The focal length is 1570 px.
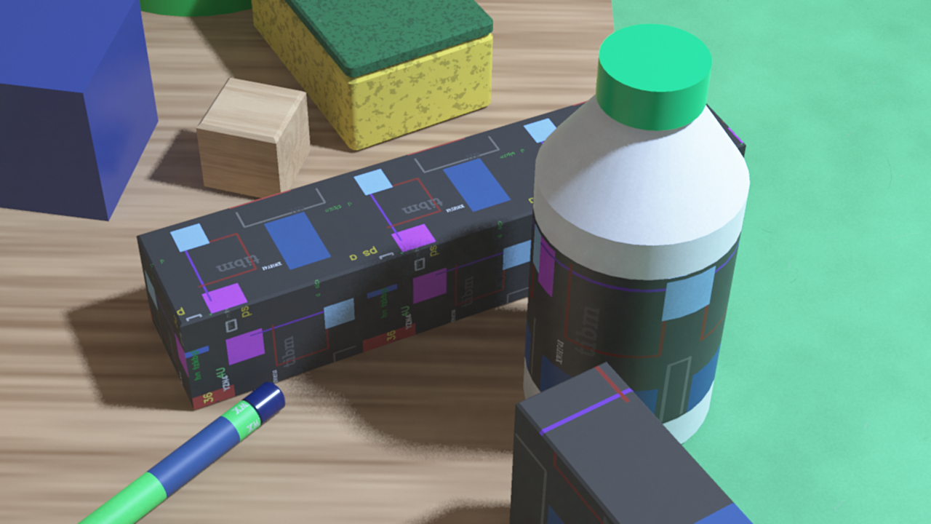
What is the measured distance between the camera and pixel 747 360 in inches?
20.39

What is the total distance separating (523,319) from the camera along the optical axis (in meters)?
0.527

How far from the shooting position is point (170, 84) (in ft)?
2.026

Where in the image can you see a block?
[254, 138]

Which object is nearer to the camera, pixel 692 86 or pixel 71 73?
pixel 692 86

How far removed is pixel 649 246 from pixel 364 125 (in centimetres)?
18.8

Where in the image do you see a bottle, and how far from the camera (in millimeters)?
(637, 230), 420 millimeters

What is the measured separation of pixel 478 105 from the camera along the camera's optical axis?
1.983 ft

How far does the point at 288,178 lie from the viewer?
568 mm

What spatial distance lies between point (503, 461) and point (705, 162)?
120mm

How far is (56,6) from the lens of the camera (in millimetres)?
555

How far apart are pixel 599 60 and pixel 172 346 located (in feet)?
0.567

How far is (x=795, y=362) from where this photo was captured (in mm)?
517

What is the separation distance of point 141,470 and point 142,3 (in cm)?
24.4

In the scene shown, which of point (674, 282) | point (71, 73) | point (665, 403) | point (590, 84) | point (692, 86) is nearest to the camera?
point (692, 86)

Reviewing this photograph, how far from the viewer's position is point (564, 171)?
430mm

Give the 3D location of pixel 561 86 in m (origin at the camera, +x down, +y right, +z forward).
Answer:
(-0.069, 0.038, 0.620)

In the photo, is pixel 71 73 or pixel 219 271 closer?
pixel 219 271

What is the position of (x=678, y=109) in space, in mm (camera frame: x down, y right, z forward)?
(-40, 56, 409)
